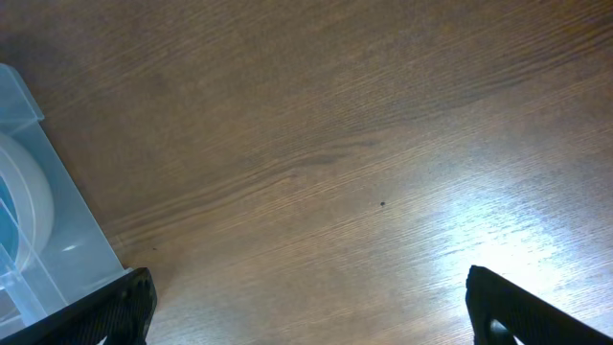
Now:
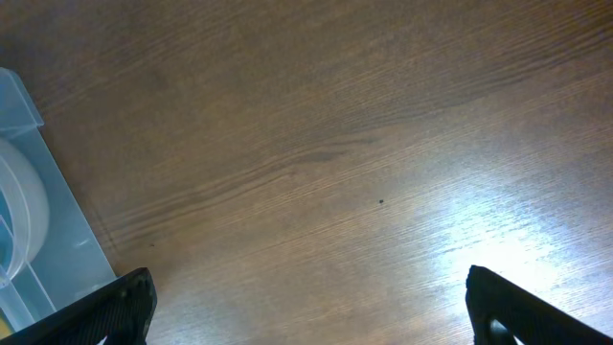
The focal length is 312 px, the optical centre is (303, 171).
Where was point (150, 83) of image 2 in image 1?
[152, 88]
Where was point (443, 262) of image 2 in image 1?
[445, 264]
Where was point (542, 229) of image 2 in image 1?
[544, 230]
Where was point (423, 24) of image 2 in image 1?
[423, 27]
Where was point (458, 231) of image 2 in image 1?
[460, 233]
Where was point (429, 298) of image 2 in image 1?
[432, 300]
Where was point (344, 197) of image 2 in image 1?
[345, 200]
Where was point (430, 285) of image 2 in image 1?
[432, 287]
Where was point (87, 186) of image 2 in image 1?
[90, 190]
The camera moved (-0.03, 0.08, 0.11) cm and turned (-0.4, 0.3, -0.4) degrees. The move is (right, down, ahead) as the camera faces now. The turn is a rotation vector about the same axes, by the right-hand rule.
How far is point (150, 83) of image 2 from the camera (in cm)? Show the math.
Match in image 1: (152, 88)
Lens distortion: small
Corrected for the turn = (152, 88) rotated by (0.4, -0.3, 0.4) degrees = (150, 84)
Disparity in y = 84 - 83 = 1 px, too small to triangulate
Estimated depth ≈ 34.5 cm
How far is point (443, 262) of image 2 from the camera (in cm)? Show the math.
Match in image 1: (445, 264)
Lens distortion: small
Corrected for the turn = (445, 264) rotated by (0.4, -0.3, 0.4) degrees = (442, 262)
Disparity in x = 442 - 443 = -1 px, too small to triangulate
Estimated depth ≈ 36.2 cm
